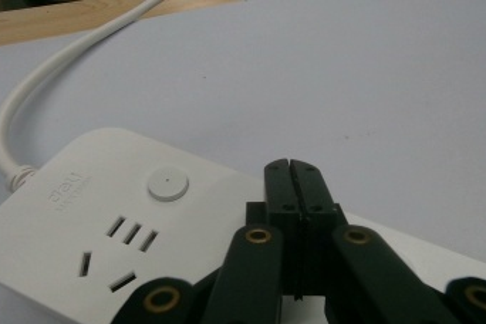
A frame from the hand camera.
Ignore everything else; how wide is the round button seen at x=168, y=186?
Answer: 0.014m.
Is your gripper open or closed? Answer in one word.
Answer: Closed
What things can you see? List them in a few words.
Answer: Power strip, cord, gripper, table surface
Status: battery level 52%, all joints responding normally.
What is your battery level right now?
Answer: My battery level is 52%.
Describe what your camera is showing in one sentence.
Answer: My dark gripper is over a white power strip with a round button and socket slots, lying on a pale surface with its white cord running off to the upper left.
